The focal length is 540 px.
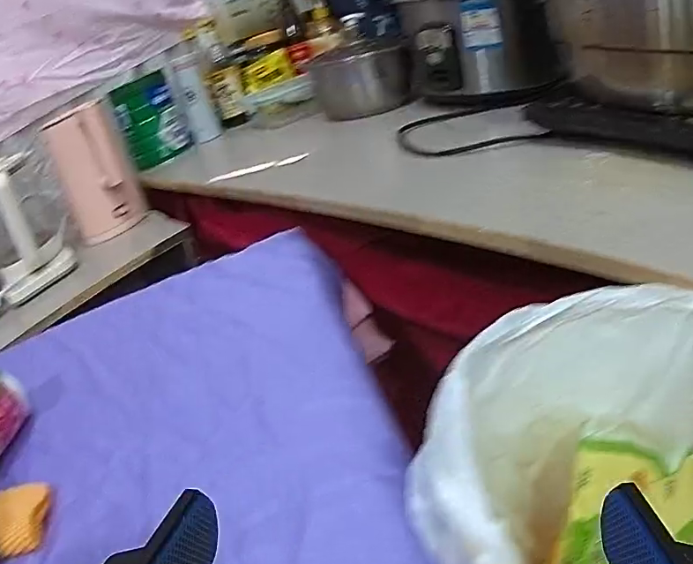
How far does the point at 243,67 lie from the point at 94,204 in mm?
443

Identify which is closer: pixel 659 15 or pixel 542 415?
pixel 542 415

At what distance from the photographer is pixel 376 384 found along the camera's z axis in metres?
0.378

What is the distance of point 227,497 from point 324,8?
107.4 cm

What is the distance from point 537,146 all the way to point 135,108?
76.7 centimetres

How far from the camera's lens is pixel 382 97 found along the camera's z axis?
0.873 m

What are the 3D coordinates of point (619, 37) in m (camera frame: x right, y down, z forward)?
(0.260, -0.253, 0.458)

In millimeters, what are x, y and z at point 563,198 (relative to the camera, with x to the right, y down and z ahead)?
(189, -78, 453)

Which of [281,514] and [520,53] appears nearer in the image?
[281,514]

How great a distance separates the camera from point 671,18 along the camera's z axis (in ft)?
1.360

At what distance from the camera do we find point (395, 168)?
619 mm

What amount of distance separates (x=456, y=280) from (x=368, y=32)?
884 mm

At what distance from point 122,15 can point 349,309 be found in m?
0.855

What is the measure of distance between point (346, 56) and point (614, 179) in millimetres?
534

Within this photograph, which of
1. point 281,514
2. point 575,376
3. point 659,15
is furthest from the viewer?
point 659,15

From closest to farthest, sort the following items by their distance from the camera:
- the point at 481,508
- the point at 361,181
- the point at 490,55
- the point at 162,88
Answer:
the point at 481,508, the point at 361,181, the point at 490,55, the point at 162,88

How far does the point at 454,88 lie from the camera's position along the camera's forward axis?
0.764 m

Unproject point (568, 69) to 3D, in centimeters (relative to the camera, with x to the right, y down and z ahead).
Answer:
(24.7, -25.4, 56.4)

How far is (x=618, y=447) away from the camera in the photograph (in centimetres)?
29.3

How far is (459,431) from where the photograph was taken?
24.6 cm

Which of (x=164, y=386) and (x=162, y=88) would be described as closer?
(x=164, y=386)

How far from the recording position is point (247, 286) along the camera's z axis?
20.96 inches

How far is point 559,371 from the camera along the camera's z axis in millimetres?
336
